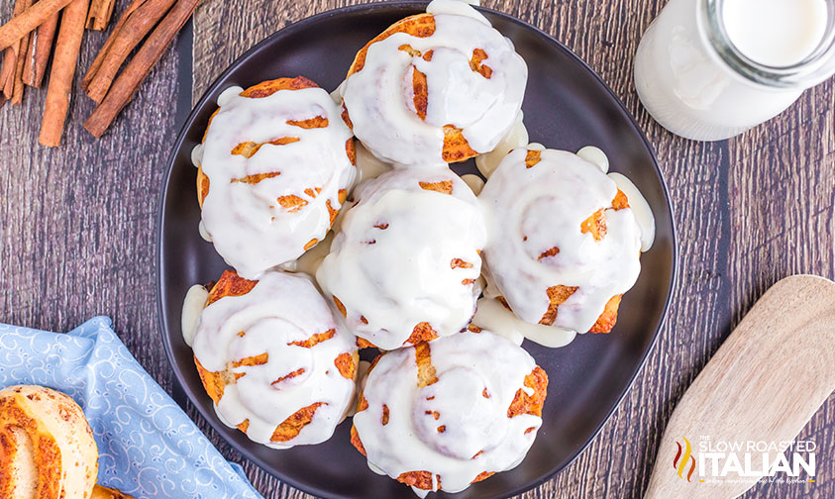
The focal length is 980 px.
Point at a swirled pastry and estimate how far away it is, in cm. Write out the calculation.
Position in the image: (273, 171)
Endpoints: (244, 276), (299, 76)
Size in pixels = √((299 − 244)² + (276 − 76)²) = 207 px
Actual size ≈ 9.1 cm
Depth = focal length × actual size ÷ size in pixels = 980 × 9.1 ÷ 207 = 43.1 cm
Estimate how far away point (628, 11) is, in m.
0.48
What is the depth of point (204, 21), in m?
0.48
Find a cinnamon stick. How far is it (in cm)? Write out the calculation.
Position in the image: (40, 51)
Endpoints: (29, 85), (55, 12)
Size in pixels = √((55 − 29)² + (85 − 12)²) = 77 px
Actual size ≈ 3.9 cm
Depth = focal length × actual size ÷ size in pixels = 980 × 3.9 ÷ 77 = 49.6 cm
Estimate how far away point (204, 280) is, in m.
0.47
